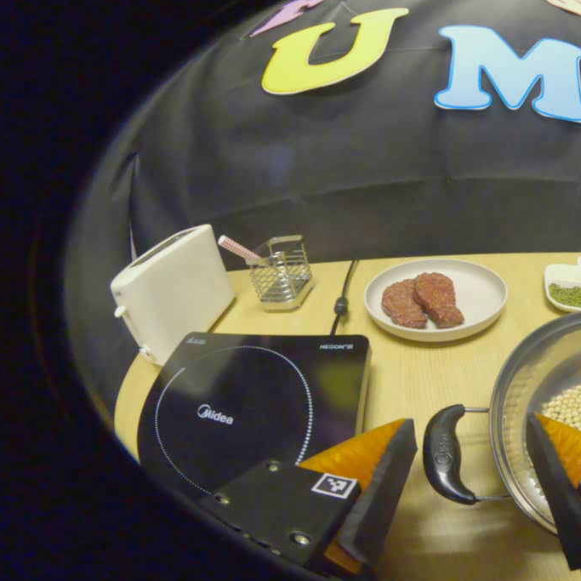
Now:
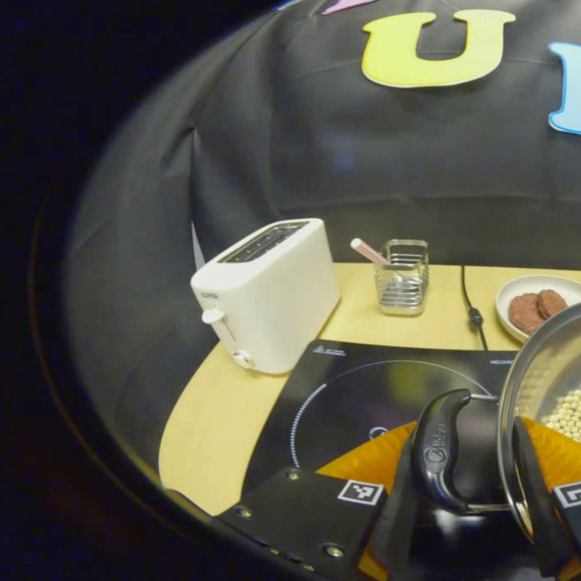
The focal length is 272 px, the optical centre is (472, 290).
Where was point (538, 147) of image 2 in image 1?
[427, 129]
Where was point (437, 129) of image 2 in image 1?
[321, 126]
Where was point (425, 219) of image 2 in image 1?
[318, 216]
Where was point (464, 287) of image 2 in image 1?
[347, 280]
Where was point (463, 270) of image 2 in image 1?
[354, 263]
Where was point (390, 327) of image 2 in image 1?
[269, 322]
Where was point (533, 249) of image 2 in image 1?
[431, 236]
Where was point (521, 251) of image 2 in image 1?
[419, 239]
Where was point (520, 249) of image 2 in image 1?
[416, 238]
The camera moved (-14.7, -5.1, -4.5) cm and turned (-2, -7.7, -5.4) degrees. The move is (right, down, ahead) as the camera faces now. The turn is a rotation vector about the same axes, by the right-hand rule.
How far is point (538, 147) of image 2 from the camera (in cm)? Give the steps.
In image 1: (427, 129)
Lens distortion: too large to triangulate
Depth ≈ 50.2 cm
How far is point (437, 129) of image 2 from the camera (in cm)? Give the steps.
In image 1: (321, 126)
Lens distortion: too large to triangulate
Depth ≈ 46.8 cm
